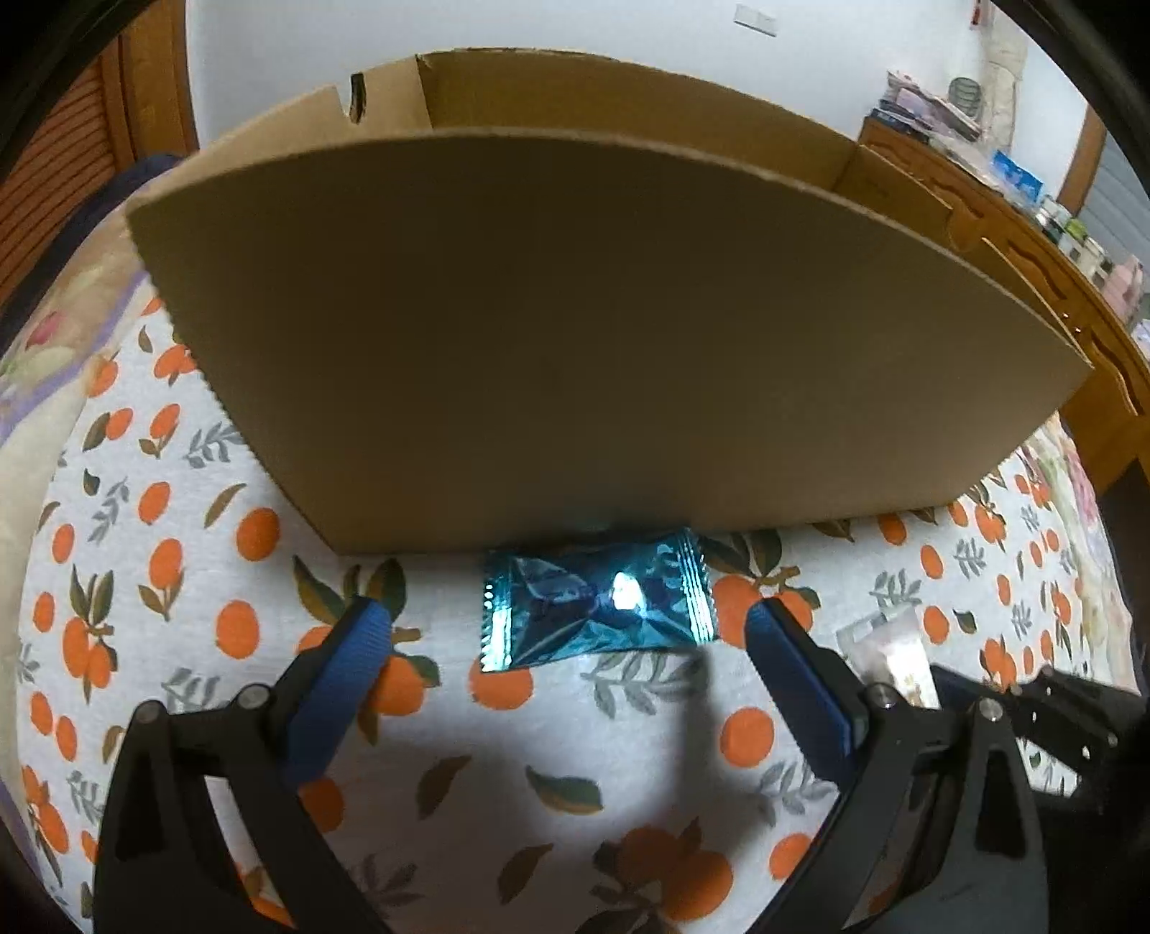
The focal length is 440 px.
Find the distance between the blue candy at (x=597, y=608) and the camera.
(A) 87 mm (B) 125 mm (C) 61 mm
(B) 125 mm
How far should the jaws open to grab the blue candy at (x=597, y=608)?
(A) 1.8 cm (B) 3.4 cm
(B) 3.4 cm
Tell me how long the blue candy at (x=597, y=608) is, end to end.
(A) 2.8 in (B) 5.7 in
(A) 2.8 in
